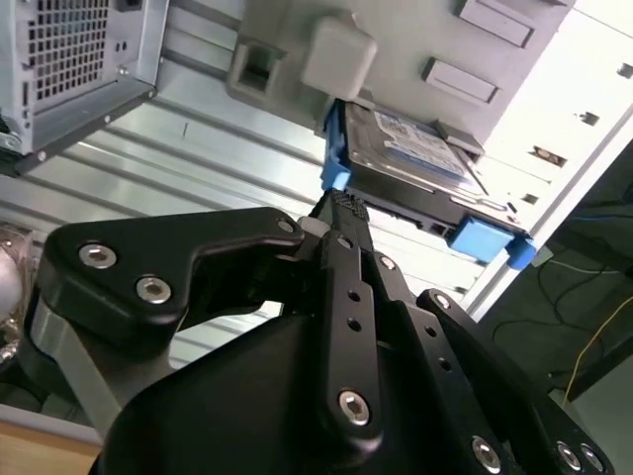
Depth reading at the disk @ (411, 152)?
23.2 centimeters

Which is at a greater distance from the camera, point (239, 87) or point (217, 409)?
Point (239, 87)

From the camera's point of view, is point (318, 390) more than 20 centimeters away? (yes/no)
No

